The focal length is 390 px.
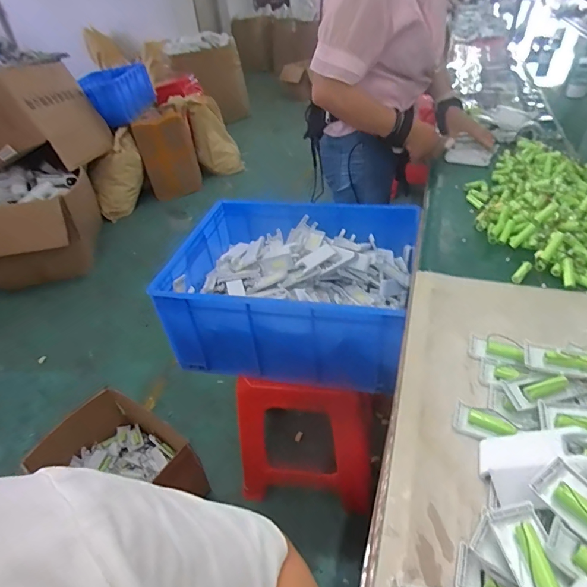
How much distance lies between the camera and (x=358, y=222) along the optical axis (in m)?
1.037

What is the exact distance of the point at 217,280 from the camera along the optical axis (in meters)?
0.970

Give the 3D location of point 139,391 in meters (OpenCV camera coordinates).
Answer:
(-0.687, 0.440, 1.766)

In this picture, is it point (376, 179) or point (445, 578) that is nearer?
point (445, 578)

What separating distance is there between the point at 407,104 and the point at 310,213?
37.8cm

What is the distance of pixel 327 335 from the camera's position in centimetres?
76.6

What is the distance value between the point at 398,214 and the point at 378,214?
0.052 m

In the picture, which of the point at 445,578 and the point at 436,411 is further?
the point at 436,411

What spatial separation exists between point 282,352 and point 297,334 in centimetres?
7.6

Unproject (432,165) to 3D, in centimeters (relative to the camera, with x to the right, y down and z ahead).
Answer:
(36.9, -34.1, 105.0)

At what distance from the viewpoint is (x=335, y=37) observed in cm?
82.4

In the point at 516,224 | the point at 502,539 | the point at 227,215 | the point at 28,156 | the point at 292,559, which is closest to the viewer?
the point at 292,559

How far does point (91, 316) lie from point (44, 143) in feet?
3.584

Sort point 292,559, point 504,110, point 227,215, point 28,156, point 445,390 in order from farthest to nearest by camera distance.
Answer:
1. point 28,156
2. point 504,110
3. point 227,215
4. point 445,390
5. point 292,559

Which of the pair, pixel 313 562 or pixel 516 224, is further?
pixel 313 562

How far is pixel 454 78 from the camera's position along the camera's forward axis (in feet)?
7.069

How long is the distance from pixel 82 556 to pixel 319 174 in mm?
1177

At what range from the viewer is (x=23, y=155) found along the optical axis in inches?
92.85

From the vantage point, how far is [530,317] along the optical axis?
58.5 centimetres

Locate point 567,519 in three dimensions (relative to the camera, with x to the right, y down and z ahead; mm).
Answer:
(224, 185, 323)

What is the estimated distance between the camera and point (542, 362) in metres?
0.472

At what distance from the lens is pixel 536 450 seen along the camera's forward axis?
38.4cm

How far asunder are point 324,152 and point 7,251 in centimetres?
190.3
